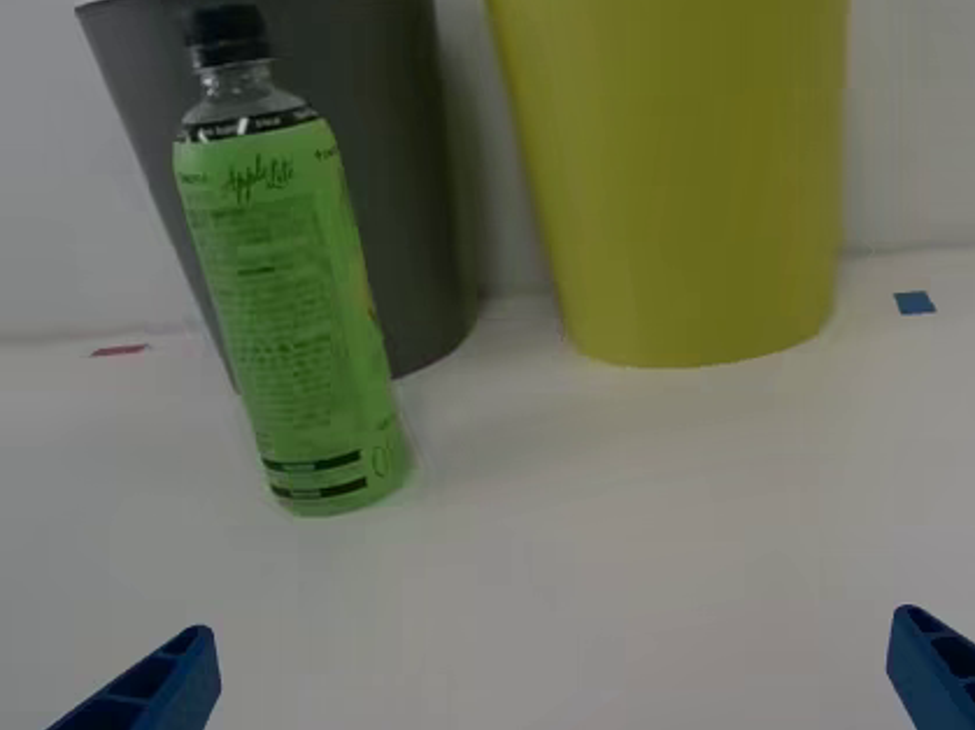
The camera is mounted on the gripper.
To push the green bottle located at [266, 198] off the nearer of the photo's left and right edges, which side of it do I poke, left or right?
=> Right
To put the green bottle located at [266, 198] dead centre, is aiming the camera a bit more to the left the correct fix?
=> Yes
